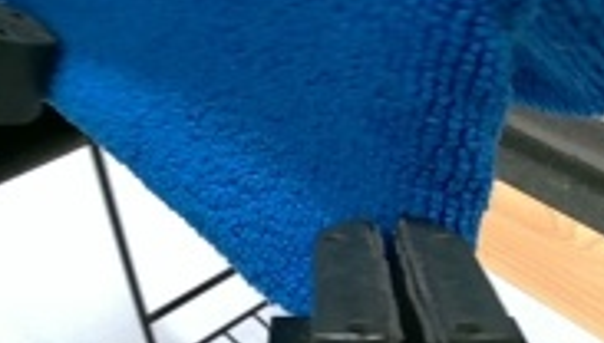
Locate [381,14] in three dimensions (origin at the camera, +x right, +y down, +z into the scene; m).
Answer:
(0.013, -0.026, 0.121)

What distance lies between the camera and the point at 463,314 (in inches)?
3.04

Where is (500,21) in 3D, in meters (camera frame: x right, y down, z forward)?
(0.031, -0.023, 0.112)

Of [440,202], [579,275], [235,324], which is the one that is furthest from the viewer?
[579,275]

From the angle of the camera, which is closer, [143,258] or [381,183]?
[381,183]

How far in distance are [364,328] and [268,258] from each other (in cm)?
7.7

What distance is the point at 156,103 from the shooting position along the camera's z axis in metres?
0.165

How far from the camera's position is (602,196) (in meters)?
1.420

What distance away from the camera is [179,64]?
15.7 cm

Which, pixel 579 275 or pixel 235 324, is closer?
pixel 235 324

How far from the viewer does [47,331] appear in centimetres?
40.0

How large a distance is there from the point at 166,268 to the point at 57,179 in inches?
5.34

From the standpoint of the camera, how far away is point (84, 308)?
16.25 inches

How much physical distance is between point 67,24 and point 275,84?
0.222 feet

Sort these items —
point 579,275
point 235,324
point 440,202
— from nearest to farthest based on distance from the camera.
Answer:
point 440,202 → point 235,324 → point 579,275

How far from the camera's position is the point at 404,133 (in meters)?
0.109

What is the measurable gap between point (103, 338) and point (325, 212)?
29.1 centimetres

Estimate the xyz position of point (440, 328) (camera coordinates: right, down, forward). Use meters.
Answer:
(0.015, 0.017, 0.074)

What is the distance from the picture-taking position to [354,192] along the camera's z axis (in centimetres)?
12.2

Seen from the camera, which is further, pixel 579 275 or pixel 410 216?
pixel 579 275

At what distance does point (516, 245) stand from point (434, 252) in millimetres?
383

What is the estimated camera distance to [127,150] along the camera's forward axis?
173mm

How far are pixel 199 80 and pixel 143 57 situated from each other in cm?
1.8
